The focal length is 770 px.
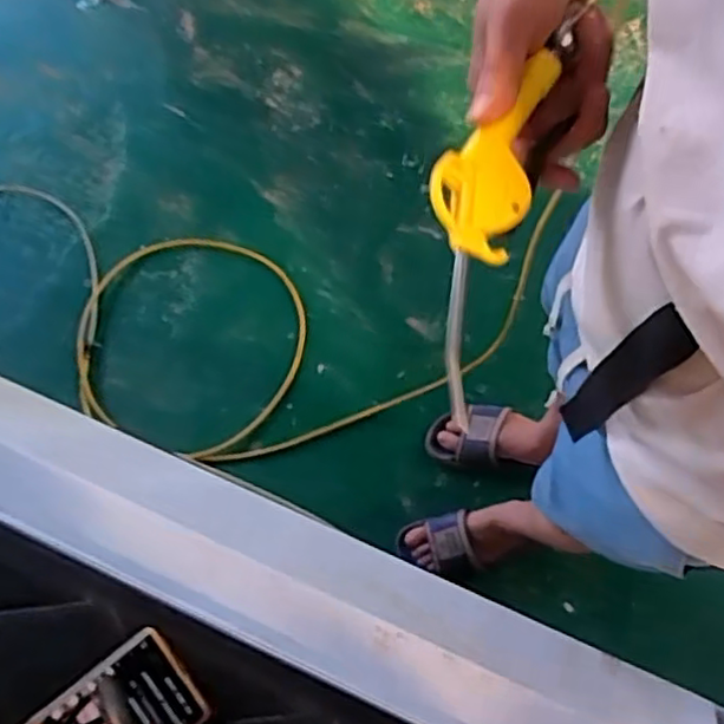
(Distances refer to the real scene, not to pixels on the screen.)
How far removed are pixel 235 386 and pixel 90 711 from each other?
1.05 metres

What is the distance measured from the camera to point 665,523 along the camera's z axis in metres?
0.52

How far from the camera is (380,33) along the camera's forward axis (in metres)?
1.85

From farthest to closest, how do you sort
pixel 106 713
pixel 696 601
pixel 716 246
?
1. pixel 696 601
2. pixel 106 713
3. pixel 716 246

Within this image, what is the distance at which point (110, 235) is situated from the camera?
175.6cm

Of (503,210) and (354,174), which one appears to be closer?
(503,210)

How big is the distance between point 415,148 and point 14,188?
0.87 meters

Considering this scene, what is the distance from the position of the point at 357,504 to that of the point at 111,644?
883 millimetres

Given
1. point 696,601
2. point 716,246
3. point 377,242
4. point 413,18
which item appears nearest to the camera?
point 716,246

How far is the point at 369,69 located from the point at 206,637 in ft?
4.94

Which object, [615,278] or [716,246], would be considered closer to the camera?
[716,246]

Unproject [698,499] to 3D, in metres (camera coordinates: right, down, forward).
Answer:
(0.217, 0.088, 0.463)

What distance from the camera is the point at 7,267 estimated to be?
179.2 cm

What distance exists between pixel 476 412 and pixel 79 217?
947 mm

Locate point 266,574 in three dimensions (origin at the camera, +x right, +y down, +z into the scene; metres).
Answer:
(-0.071, 0.173, 0.647)

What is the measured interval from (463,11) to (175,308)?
90.0cm

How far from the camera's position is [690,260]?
32.3 cm

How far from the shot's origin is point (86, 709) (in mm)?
546

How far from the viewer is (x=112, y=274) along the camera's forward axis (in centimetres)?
171.8

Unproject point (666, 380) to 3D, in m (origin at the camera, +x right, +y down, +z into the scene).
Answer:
(0.168, 0.010, 0.402)

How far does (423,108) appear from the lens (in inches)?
66.42

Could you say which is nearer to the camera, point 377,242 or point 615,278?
point 615,278

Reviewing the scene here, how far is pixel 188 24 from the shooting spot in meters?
1.94
